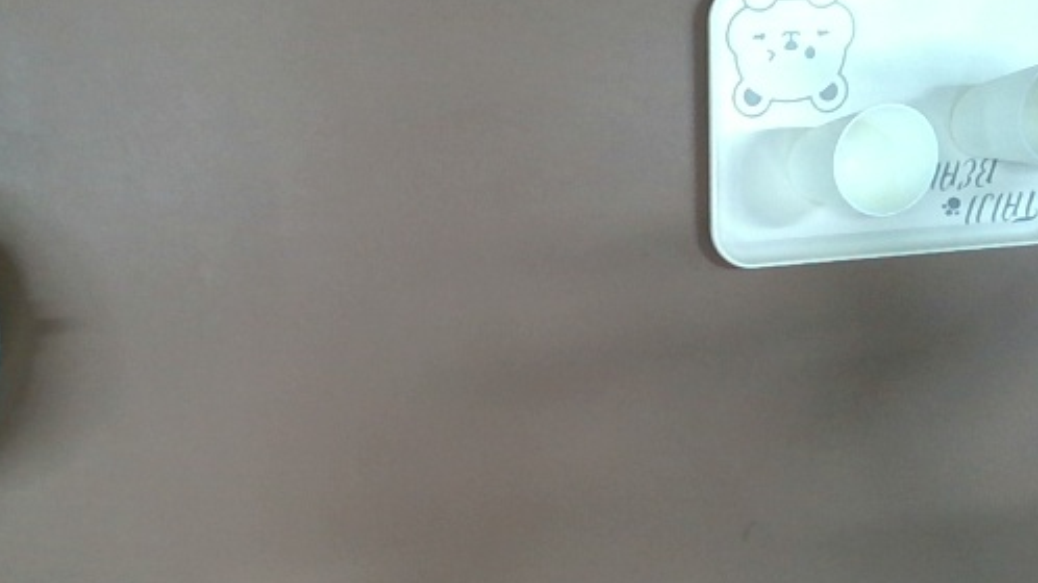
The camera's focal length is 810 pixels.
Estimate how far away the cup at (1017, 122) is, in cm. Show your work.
True span ≈ 6.5 cm
Endpoints: (1017, 71), (1017, 161)
Span in the image = 161 - 71 = 90 px
Distance from the camera = focal length × true span / span in the image = 810 × 6.5 / 90 = 58.5 cm
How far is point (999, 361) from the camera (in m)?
0.681
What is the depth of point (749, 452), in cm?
67.6
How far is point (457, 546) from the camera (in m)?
0.669
